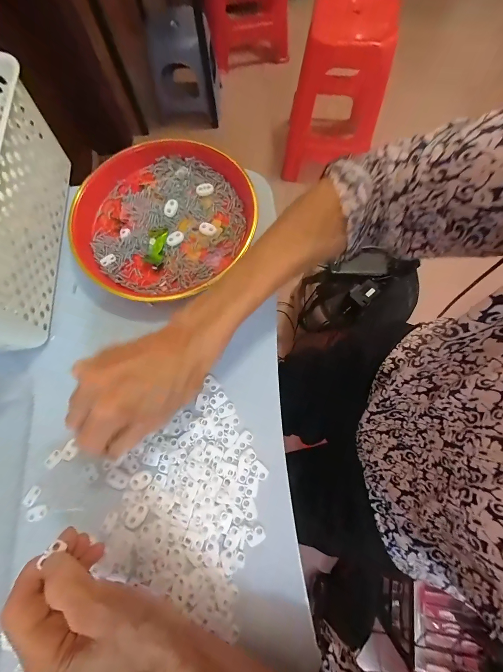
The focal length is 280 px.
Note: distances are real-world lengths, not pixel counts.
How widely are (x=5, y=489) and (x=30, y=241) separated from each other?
25.5 centimetres

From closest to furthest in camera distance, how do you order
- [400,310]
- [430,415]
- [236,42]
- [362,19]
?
[430,415], [400,310], [362,19], [236,42]

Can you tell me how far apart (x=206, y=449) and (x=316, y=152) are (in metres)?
1.341

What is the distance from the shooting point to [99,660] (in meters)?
0.171

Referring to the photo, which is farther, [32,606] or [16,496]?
[16,496]

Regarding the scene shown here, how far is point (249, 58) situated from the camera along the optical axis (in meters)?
1.720

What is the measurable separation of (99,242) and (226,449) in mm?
291

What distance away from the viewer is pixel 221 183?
36.6 centimetres

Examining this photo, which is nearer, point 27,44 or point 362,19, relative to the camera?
point 362,19

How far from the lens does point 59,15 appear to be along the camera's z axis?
1.099m

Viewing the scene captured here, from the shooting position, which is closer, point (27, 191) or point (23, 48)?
point (27, 191)

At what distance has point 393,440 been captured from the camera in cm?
34.4

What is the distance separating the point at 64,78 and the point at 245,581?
1960 millimetres

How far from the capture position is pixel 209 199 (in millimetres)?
361

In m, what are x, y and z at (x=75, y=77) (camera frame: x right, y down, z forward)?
(-0.823, -1.208, 1.304)

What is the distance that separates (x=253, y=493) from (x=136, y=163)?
0.422m

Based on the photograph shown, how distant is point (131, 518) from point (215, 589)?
0.322ft

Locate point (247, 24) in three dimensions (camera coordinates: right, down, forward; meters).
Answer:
(-0.024, -1.757, 1.576)

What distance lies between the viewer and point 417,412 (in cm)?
30.9

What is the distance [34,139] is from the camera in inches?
12.18

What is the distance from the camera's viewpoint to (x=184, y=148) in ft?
1.207

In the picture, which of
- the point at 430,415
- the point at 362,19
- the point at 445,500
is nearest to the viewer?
the point at 445,500

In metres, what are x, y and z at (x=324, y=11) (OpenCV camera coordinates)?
(0.228, -1.016, 0.873)
